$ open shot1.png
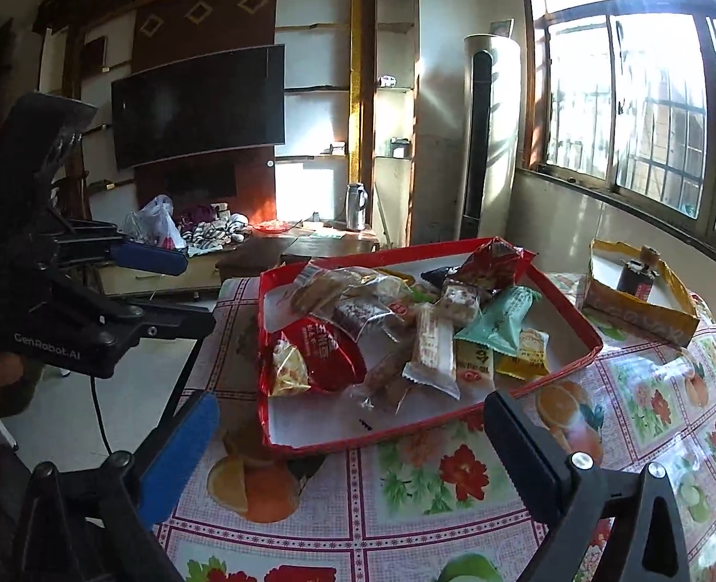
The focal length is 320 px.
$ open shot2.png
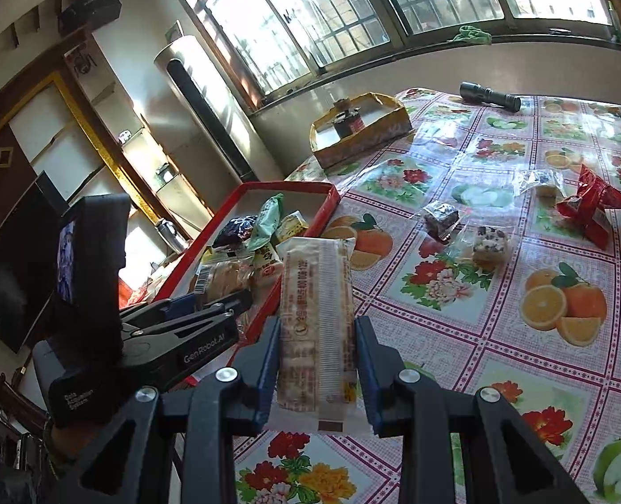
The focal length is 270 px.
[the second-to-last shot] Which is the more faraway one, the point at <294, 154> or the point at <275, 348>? the point at <294, 154>
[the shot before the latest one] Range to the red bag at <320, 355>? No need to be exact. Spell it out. twenty-two centimetres
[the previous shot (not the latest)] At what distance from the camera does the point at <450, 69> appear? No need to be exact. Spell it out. one hundred sixty-two centimetres
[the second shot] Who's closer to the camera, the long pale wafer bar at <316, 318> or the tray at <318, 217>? the long pale wafer bar
